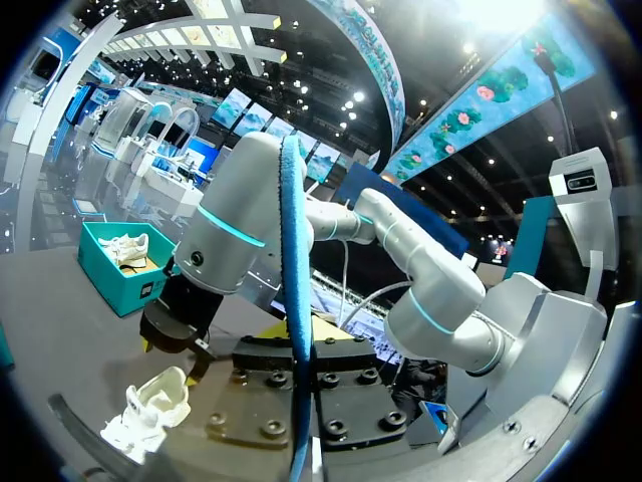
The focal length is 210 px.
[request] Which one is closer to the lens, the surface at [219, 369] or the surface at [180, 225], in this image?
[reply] surface at [219, 369]
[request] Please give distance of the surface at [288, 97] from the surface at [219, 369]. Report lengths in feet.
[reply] 24.8
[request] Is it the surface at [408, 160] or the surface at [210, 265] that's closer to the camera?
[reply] surface at [210, 265]
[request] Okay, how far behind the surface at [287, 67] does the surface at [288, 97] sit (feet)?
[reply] 4.7
